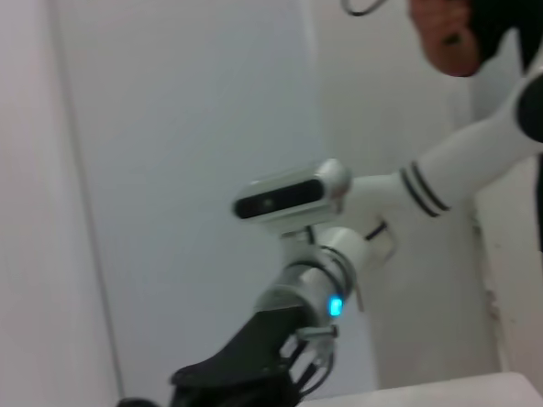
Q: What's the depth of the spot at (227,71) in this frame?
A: About 82 centimetres
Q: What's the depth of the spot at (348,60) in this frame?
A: About 176 centimetres
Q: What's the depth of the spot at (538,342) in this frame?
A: About 169 centimetres
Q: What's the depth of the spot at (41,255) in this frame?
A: About 73 centimetres
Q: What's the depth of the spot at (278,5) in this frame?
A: About 81 centimetres
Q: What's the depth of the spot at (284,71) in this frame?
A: About 81 centimetres
